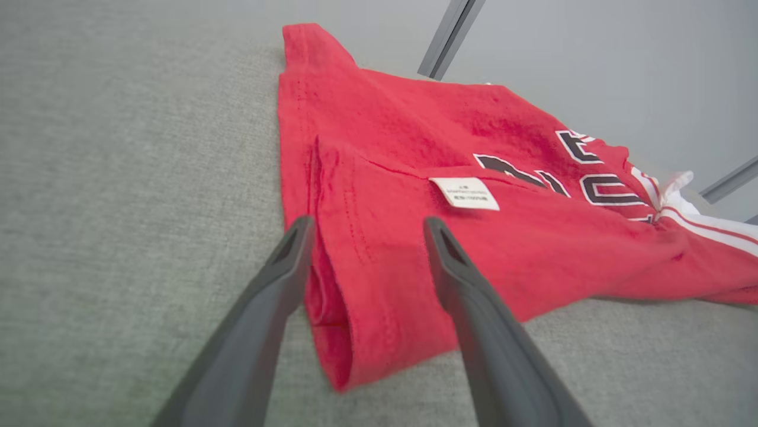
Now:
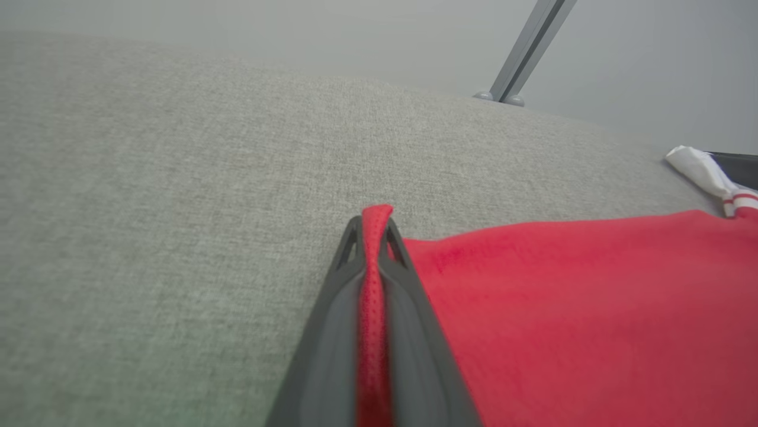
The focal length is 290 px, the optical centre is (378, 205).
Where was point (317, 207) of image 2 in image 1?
[219, 68]
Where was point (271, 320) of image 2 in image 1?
[175, 102]
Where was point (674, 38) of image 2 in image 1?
[557, 45]
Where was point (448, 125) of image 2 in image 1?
hidden
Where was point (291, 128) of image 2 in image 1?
[211, 33]
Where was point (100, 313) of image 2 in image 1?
[67, 82]
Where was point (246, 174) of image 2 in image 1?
[172, 46]
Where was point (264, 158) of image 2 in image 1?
[187, 42]
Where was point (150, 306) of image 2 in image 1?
[99, 84]
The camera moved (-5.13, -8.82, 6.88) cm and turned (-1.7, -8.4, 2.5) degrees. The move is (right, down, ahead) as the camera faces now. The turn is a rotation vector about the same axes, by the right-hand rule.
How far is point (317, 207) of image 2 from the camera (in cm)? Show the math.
Same point in image 1: (219, 68)
Lens distortion: small
Corrected for the turn = (219, 68) rotated by (1.7, 8.4, -2.5) degrees = (263, 73)
Disparity in y = 73 - 207 = -134 px
Pixels from centre = 73 - 205 = -132 px
Depth = (focal length * move down - pixels from centre * move ahead) / disparity = (290 * (-8.82) - (-132) * 6.88) / (-134) = (-2557.8 - (-908.16)) / (-134) = -1649.64 / (-134) = 12.3 cm
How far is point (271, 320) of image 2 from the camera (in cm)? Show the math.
Same point in image 1: (175, 102)
Lens distortion: small
Corrected for the turn = (175, 102) rotated by (1.7, 8.4, -2.5) degrees = (227, 109)
Disparity in y = 109 - 320 = -211 px
Pixels from centre = 109 - 205 = -96 px
Depth = (focal length * move down - pixels from centre * move ahead) / disparity = (290 * (-8.82) - (-96) * 6.88) / (-211) = (-2557.8 - (-660.48)) / (-211) = -1897.32 / (-211) = 9.0 cm
